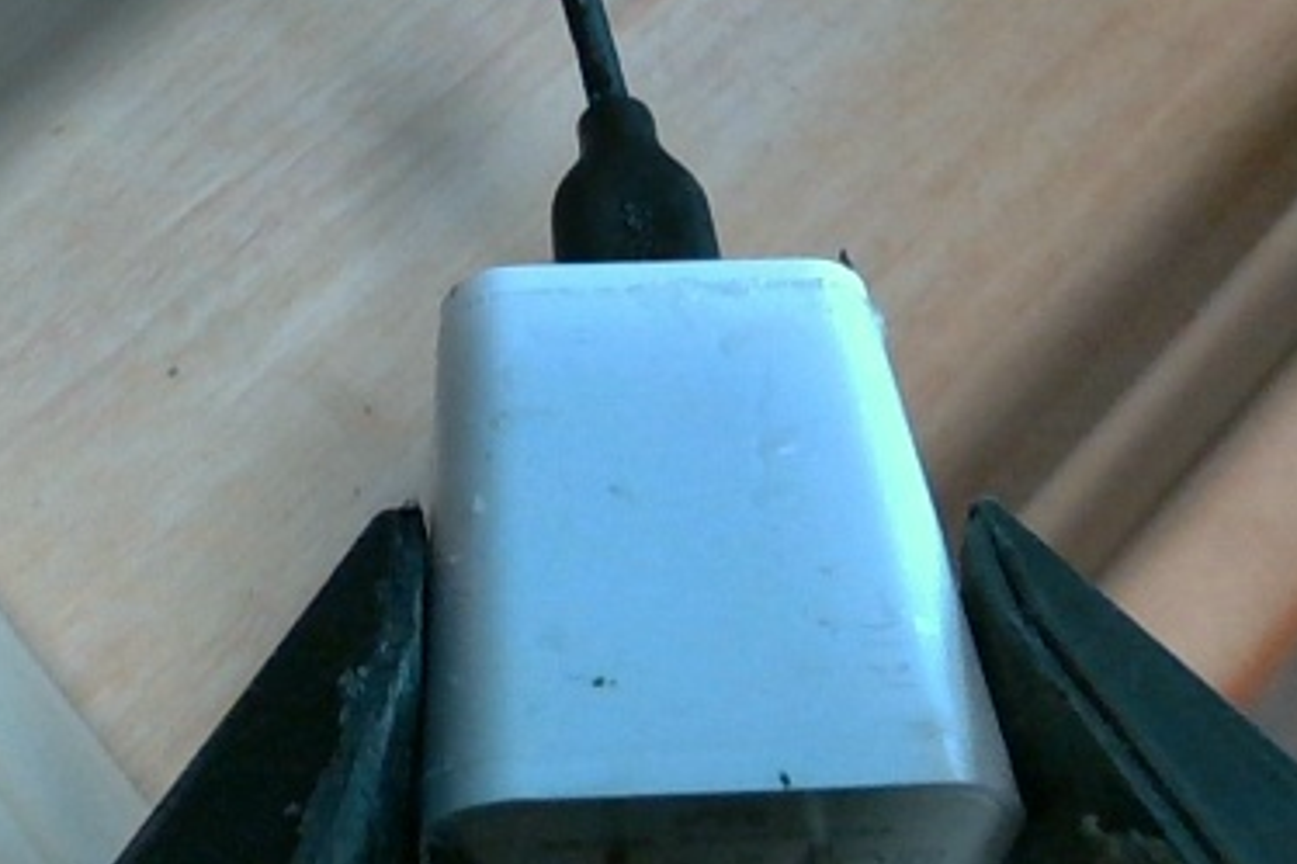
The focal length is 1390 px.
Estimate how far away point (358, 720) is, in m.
0.077
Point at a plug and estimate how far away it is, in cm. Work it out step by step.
Position in the image: (716, 723)
Edge pixels: (431, 605), (958, 605)
Size in the image = 958 − 431 = 527 px
Physical size ≈ 3.3 cm
Depth = focal length × physical size ÷ size in the image = 1390 × 3.3 ÷ 527 = 8.7 cm
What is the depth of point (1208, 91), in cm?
26.1
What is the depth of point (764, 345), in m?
0.103
